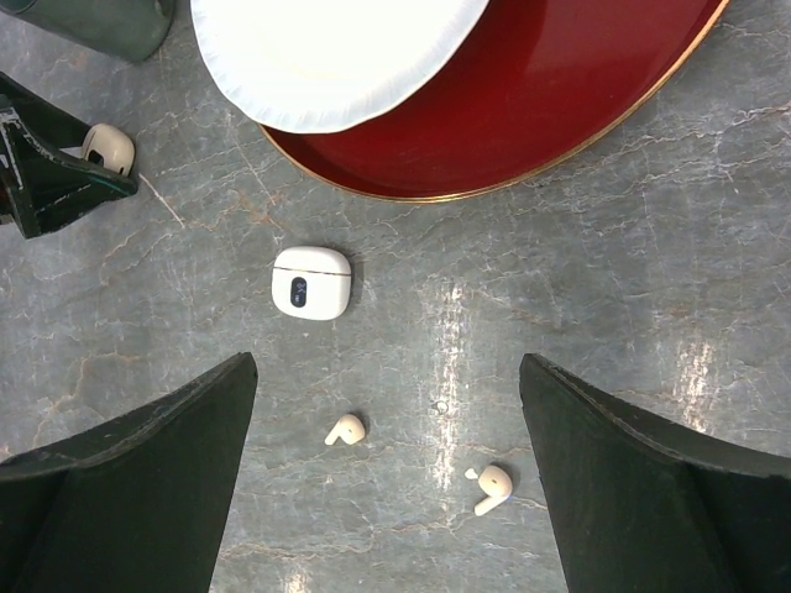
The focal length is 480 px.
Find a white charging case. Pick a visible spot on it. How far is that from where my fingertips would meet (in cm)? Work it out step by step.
Where the fingertips would meet: pixel (387, 365), depth ≈ 14.9 cm
White charging case: pixel (312, 277), depth ≈ 29.2 cm
Ahead = object depth - fingertip depth = 29.2 - 14.9 = 14.3 cm
Right of the fingertips ≈ -4.7 cm
Down from the fingertips ≈ -3.3 cm
Total distance = √(ahead² + right² + down²) = √(14.3² + (-4.7)² + (-3.3)²) = 15.4 cm
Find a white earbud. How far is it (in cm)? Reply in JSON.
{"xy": [496, 482], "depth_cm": 25.7}
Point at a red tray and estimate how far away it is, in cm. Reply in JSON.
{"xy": [545, 74], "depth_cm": 24.9}
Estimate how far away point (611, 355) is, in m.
0.242
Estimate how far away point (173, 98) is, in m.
0.374
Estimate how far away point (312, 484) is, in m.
0.323
